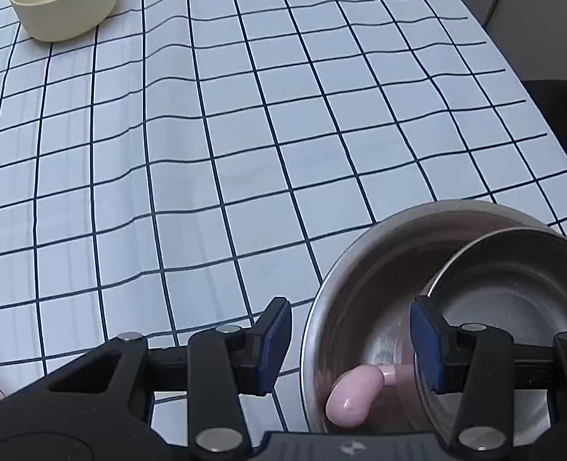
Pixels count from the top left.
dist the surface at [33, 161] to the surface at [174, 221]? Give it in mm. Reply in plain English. The Euclidean distance from the surface at [33, 161] to the surface at [174, 221] measures 138 millimetres.
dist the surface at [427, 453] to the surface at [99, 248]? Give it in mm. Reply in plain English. The Euclidean distance from the surface at [427, 453] to the surface at [99, 248] measures 272 millimetres.
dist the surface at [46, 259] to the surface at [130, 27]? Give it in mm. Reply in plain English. The Euclidean distance from the surface at [46, 259] to the surface at [130, 27] measures 231 millimetres.
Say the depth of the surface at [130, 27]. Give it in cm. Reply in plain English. The estimated depth of the surface at [130, 27] from the camera is 37.6 centimetres.
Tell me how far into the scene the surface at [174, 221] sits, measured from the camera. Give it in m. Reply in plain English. In camera coordinates, the surface at [174, 221] has a depth of 0.292 metres.
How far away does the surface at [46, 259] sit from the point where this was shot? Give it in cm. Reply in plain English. The surface at [46, 259] has a depth from the camera of 28.1 centimetres.
